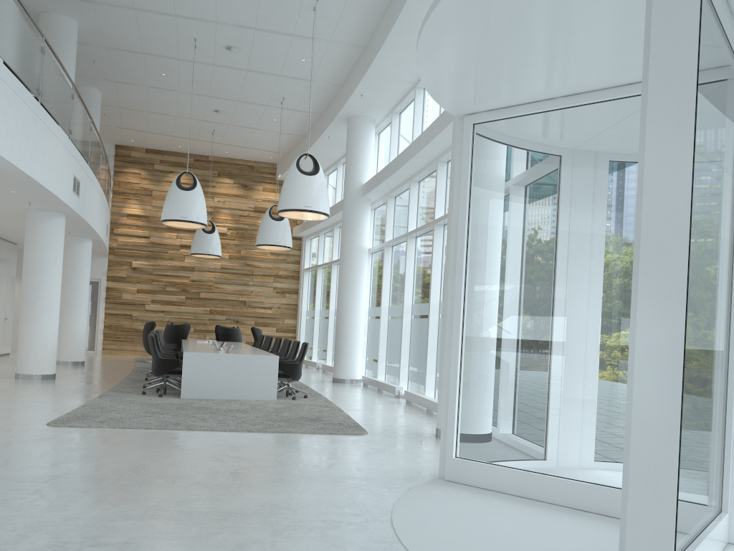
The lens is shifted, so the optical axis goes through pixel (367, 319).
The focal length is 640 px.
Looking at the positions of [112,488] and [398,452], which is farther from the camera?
[398,452]

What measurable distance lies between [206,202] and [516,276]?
57.3 ft

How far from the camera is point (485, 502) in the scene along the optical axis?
4.75 metres

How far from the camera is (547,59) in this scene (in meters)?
4.29

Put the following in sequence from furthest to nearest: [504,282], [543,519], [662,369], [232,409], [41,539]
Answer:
[232,409] → [504,282] → [543,519] → [41,539] → [662,369]

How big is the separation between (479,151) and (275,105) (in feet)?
38.0

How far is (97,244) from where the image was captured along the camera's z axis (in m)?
16.7

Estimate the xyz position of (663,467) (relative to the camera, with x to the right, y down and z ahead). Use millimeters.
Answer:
(1120, 558, 2403)

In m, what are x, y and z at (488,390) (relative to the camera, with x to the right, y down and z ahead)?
(1.00, 0.58, 5.23)

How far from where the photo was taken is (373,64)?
1177cm

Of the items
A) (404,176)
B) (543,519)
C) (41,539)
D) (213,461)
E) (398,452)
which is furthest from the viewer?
(404,176)

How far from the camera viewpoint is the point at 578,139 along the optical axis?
16.0 ft

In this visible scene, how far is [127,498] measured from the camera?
4.33 m

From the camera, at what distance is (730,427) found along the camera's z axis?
2309 mm

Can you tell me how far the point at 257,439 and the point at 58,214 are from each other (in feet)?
24.2

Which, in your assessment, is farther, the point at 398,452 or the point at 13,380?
the point at 13,380

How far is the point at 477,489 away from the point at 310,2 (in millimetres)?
8927

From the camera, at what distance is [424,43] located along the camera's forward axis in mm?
4146

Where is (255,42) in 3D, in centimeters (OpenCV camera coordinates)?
(-217, -538, 1237)

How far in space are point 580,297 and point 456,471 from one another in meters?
1.77

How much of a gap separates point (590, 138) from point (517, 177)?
2.07 ft

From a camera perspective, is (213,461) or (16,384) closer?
(213,461)

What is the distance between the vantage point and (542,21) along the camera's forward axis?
377 centimetres
